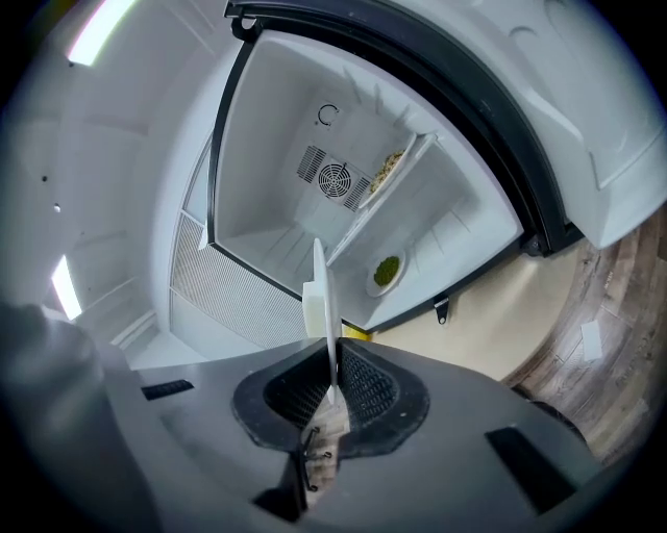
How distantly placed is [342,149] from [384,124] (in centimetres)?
10.6

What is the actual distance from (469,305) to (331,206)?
382 millimetres

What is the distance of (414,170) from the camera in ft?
1.002

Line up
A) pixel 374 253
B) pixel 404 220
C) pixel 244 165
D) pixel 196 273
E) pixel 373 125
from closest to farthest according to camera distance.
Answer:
1. pixel 244 165
2. pixel 373 125
3. pixel 404 220
4. pixel 374 253
5. pixel 196 273

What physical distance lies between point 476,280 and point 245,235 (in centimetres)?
49.4

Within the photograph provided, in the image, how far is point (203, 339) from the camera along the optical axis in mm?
1857

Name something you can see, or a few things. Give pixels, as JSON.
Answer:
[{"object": "plate", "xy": [325, 303]}]

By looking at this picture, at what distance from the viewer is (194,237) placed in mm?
1372

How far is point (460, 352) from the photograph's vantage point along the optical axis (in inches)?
7.41

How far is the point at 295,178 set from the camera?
0.380m

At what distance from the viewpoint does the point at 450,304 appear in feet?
0.827

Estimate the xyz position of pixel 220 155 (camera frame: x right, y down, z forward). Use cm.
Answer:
(-16.6, -15.6, 17.4)

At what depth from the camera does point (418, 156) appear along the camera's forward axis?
0.528 ft

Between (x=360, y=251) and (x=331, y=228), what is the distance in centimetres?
11.1

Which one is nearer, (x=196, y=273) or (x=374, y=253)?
(x=374, y=253)

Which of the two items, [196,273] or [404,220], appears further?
[196,273]

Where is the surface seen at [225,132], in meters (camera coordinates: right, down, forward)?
(-0.147, -0.176, 0.151)

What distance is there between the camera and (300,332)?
166.9cm
